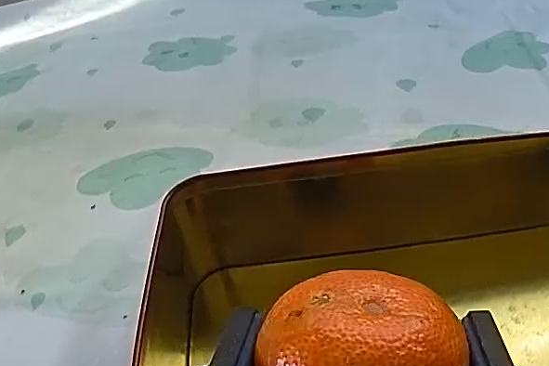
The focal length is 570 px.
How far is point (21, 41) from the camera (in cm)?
39.8
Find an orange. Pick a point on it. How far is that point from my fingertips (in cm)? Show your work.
Where the fingertips would meet: at (359, 324), depth ≈ 13.1 cm
Orange: at (359, 357), depth ≈ 9.4 cm
Forward = object depth - fingertip depth = 9.4 - 13.1 = -3.7 cm
Right of the fingertips ≈ 0.0 cm
Down from the fingertips ≈ -0.4 cm
Straight-line distance = √(forward² + right² + down²) = √((-3.7)² + 0.0² + (-0.4)²) = 3.7 cm
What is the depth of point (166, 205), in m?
0.176
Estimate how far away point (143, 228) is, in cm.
23.8
